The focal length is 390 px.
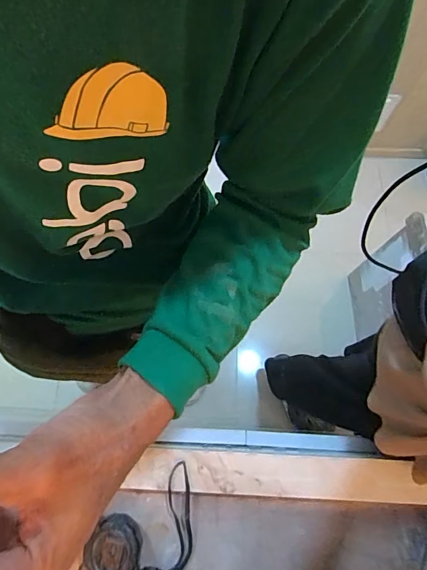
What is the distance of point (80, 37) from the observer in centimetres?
15.2

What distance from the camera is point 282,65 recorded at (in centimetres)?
18.7

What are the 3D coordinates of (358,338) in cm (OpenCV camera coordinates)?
(49.3, 17.0, 140.5)

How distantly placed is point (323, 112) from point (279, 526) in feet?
1.656

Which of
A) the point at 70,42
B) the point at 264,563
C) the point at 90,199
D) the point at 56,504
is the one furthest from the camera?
the point at 264,563

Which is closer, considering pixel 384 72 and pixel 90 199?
pixel 384 72

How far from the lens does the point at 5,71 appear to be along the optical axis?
157 millimetres

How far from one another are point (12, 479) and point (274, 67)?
0.766ft

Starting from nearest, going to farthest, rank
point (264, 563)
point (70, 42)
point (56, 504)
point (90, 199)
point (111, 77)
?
1. point (70, 42)
2. point (111, 77)
3. point (56, 504)
4. point (90, 199)
5. point (264, 563)

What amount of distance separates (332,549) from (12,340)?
0.463m

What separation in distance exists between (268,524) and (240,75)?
1.756ft

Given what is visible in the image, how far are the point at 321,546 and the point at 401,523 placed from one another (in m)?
0.106

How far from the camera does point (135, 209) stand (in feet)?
1.002

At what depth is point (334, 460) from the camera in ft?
1.836

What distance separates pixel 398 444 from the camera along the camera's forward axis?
1.690 feet

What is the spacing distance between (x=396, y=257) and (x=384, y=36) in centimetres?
103.1

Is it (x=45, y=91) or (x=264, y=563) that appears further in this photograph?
(x=264, y=563)

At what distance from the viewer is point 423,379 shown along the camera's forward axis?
1.522 ft

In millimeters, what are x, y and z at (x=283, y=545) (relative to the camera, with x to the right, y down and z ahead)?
(83, 312, 526)

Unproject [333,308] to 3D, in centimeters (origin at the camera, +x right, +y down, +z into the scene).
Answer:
(54.6, 9.2, 185.7)

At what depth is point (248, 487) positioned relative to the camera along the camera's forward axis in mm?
537

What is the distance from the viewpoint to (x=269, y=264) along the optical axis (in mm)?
327

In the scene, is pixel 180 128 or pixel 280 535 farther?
pixel 280 535
